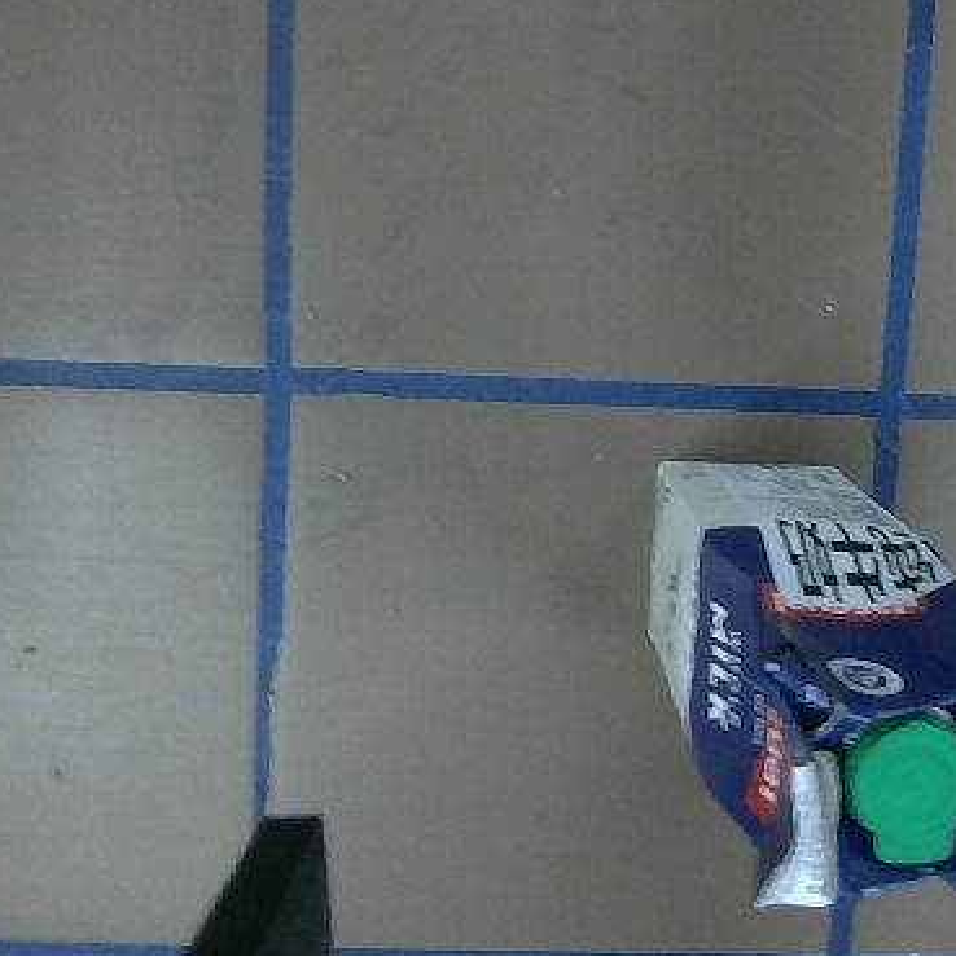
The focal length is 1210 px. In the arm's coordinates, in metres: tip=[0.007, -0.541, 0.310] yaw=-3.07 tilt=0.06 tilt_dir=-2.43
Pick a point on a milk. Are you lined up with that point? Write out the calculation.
Milk: pixel (812, 674)
Going straight down, the gripper lands at: (592, 488)
Gap right in the picture ≈ 0.044 m
Gap up in the picture ≈ -0.017 m
Picture right, in the arm's axes = (cos(yaw), sin(yaw)) = (cos(-3.07), sin(-3.07)) = (-0.997, -0.072)
Picture up, in the arm's axes = (-sin(yaw), cos(yaw)) = (0.072, -0.997)
Move = gap right × picture right + gap up × picture up = 0.044 × (-0.997, -0.072) + (-0.017) × (0.072, -0.997) = (-0.045, 0.014) m
New position = tip + move = (0.007, -0.541) + (-0.045, 0.014) = (-0.038, -0.527) m
Length of the move = √((-0.045)² + 0.014²) = 0.047 m
Lined up (within 0.02 m)? 0.047 ≥ 0.02, so no
